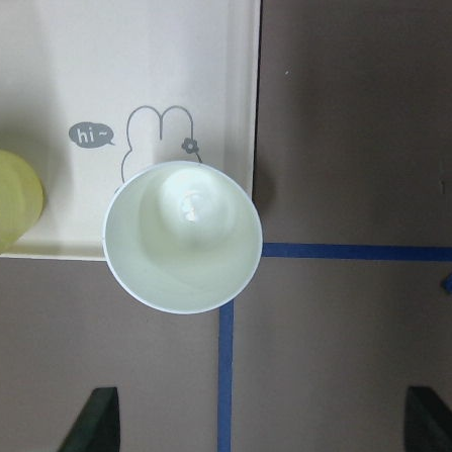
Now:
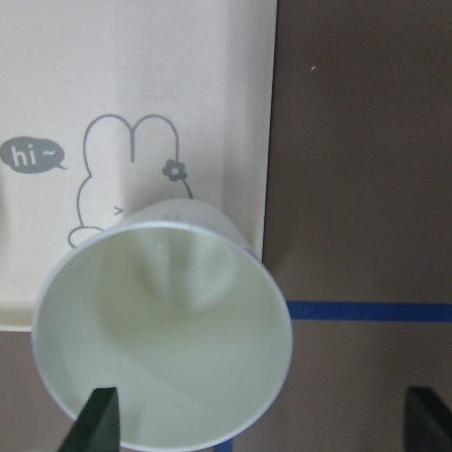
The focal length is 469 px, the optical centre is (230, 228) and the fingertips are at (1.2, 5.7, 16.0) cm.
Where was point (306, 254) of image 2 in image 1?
[284, 207]
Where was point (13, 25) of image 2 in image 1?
[82, 48]
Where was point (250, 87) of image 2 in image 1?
[242, 86]
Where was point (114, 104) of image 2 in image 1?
[149, 99]
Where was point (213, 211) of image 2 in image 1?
[217, 171]
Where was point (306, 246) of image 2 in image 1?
[284, 200]
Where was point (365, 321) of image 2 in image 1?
[330, 258]
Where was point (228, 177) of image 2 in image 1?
[227, 150]
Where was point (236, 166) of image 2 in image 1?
[233, 141]
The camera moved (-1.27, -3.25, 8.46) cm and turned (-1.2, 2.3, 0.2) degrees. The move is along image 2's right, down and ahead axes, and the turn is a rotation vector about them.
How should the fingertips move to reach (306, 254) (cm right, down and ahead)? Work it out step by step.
In image 1: (284, 207)
Lens distortion: small
Without the rotation = (284, 207) rotated by (1.2, -2.3, -0.2) degrees = (265, 197)
Parallax in y = 197 - 254 = -57 px
Pixels from centre = 197 - 228 = -31 px
Depth = (focal length * move down - pixels from centre * move ahead) / parallax = (469 * (-3.25) - (-31) * 8.46) / (-57) = (-1524.25 - (-262.26)) / (-57) = -1261.99 / (-57) = 22.1 cm
Right of the camera = (x - centre x) * depth / focal length = (306 - 230) * 22.1 / 469 = 3.6 cm
Down from the camera = (y - centre y) * depth / focal length = (254 - 228) * 22.1 / 469 = 1.2 cm
From the fingertips = (right, down, depth) - fingertips = (3.6, 1.2, 22.1) - (1.2, 5.7, 16.0) = (2.4, -4.5, 6.1) cm
Between the fingers? no
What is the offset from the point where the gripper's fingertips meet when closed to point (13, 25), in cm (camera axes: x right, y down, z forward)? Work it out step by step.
In image 1: (82, 48)
Lens distortion: small
Without the rotation = (82, 48) rotated by (1.2, -2.3, -0.2) degrees = (59, 35)
Parallax in x = 59 - 13 = 46 px
Pixels from centre = 59 - 230 = -171 px
Depth = (focal length * move right - pixels from centre * move ahead) / parallax = (469 * (-1.27) - (-171) * 8.46) / 46 = (-595.63 - (-1446.66)) / 46 = 851.03 / 46 = 18.5 cm
Right of the camera = (x - centre x) * depth / focal length = (13 - 230) * 18.5 / 469 = -8.6 cm
Down from the camera = (y - centre y) * depth / focal length = (25 - 228) * 18.5 / 469 = -8.0 cm
From the fingertips = (right, down, depth) - fingertips = (-8.6, -8.0, 18.5) - (1.2, 5.7, 16.0) = (-9.8, -13.7, 2.5) cm
Between the fingers? no
